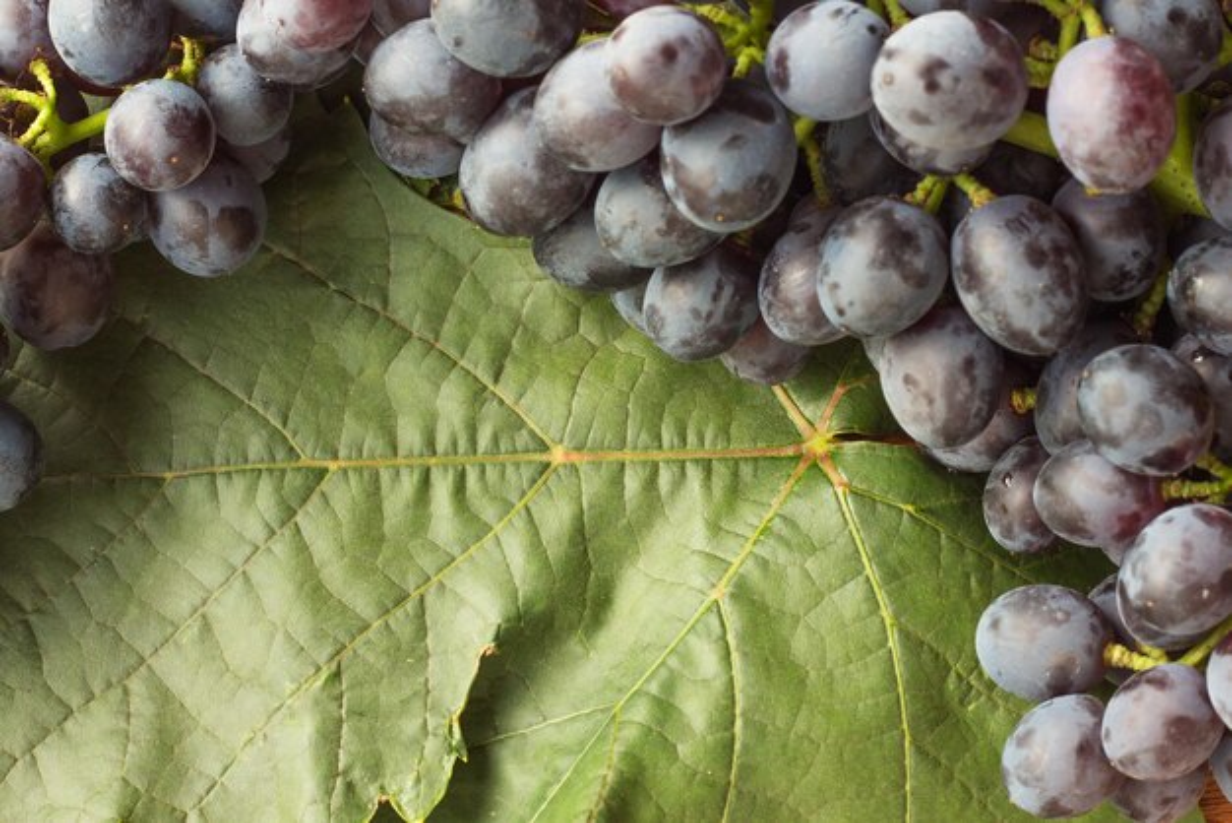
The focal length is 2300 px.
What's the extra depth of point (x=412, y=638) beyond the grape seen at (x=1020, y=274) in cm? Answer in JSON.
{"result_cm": 8.1}
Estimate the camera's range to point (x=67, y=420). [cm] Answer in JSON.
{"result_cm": 36.3}
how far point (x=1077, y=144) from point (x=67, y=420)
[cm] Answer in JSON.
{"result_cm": 17.2}
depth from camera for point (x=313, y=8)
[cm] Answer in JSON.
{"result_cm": 30.4}
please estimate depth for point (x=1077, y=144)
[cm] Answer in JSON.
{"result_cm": 27.0}
